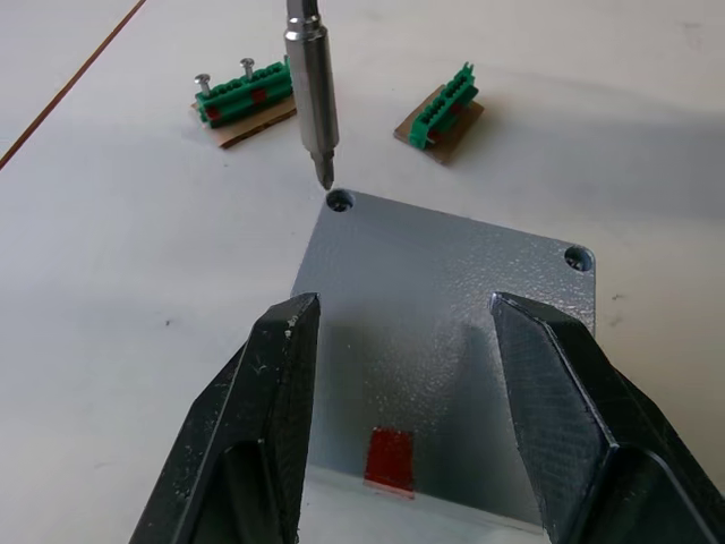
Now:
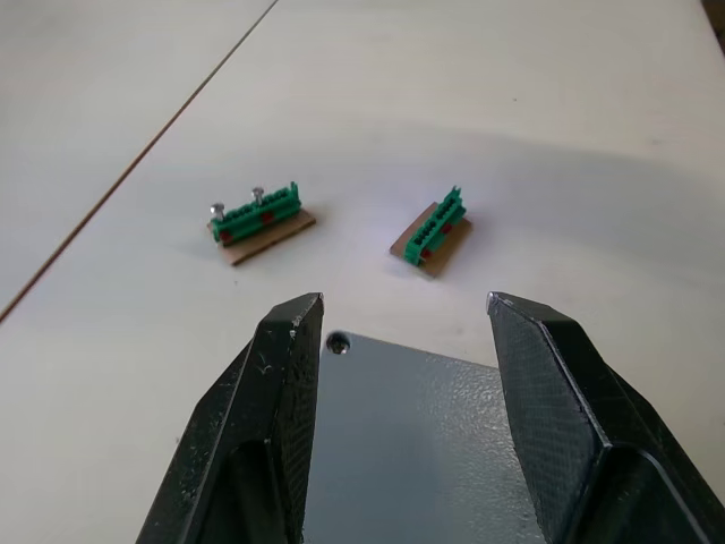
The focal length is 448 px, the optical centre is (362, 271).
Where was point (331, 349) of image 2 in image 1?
[332, 208]
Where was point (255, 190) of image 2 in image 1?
[244, 61]
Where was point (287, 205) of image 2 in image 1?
[279, 82]
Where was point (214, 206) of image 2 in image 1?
[199, 78]
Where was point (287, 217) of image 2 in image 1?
[280, 96]
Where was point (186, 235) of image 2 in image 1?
[169, 116]
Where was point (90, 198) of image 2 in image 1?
[58, 76]
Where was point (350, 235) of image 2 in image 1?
[351, 117]
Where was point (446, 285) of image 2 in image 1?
[456, 172]
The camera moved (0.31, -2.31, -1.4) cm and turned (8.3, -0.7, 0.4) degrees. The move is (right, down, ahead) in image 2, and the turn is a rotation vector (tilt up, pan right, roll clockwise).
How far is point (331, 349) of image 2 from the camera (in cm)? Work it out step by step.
In image 1: (332, 208)
Lens distortion: small
With the camera's turn undone = (332, 208) rotated by (-8.3, 0.7, -0.4) degrees = (338, 274)
Shift in y = 274 - 349 = -75 px
Pixels from centre = 274 - 271 = 3 px
Depth = (focal length · move down - pixels from centre · move ahead) / shift = (448 · (-2.31) - 3 · (-1.4)) / (-75) = (-1034.88 - (-4.2)) / (-75) = -1030.68 / (-75) = 13.7 cm
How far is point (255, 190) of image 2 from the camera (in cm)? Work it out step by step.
In image 1: (244, 61)
Lens distortion: small
With the camera's turn undone = (244, 61) rotated by (-8.3, 0.7, -0.4) degrees = (255, 137)
Shift in y = 137 - 190 = -53 px
Pixels from centre = 137 - 271 = -134 px
Depth = (focal length · move down - pixels from centre · move ahead) / shift = (448 · (-2.31) - (-134) · (-1.4)) / (-53) = (-1034.88 - 187.6) / (-53) = -1222.48 / (-53) = 23.1 cm
